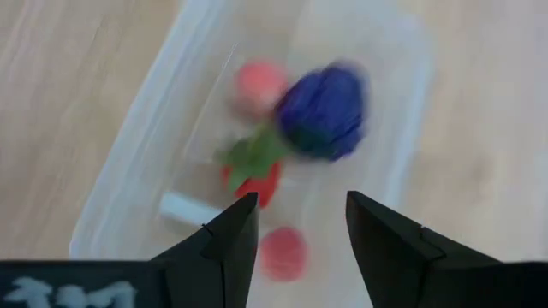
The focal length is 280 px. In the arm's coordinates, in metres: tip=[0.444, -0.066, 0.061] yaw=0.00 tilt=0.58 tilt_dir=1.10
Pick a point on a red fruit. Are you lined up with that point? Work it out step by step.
Red fruit: pixel (265, 189)
Spot straight below the gripper: (261, 201)
Gap right in the image ≈ -0.004 m
Gap up in the image ≈ 0.007 m
Image right, in the arm's axes = (cos(yaw), sin(yaw)) = (cos(0.00), sin(0.00)) = (1.000, 0.000)
Image up, in the arm's axes = (-sin(yaw), cos(yaw)) = (0.000, 1.000)
Move = gap right * image right + gap up * image up = -0.004 * (1.000, 0.000) + 0.007 * (0.000, 1.000) = (-0.004, 0.007) m
Goal = tip + move = (0.444, -0.066) + (-0.004, 0.007) = (0.440, -0.059) m
Length of the move = sqrt((-0.004)^2 + 0.007^2) = 0.008 m
Lined up (within 0.02 m)? 0.008 < 0.02, so yes
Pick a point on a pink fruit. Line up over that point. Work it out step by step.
Pink fruit: pixel (282, 246)
Spot straight below the gripper: (261, 201)
Gap right in the image ≈ 0.008 m
Gap up in the image ≈ -0.024 m
Image right, in the arm's axes = (cos(yaw), sin(yaw)) = (cos(0.00), sin(0.00)) = (1.000, 0.000)
Image up, in the arm's axes = (-sin(yaw), cos(yaw)) = (0.000, 1.000)
Move = gap right * image right + gap up * image up = 0.008 * (1.000, 0.000) + (-0.024) * (0.000, 1.000) = (0.008, -0.024) m
Goal = tip + move = (0.444, -0.066) + (0.008, -0.024) = (0.452, -0.090) m
Length of the move = sqrt(0.008^2 + (-0.024)^2) = 0.025 m
Already lined up (within 0.02 m)? 0.025 >= 0.02, so no
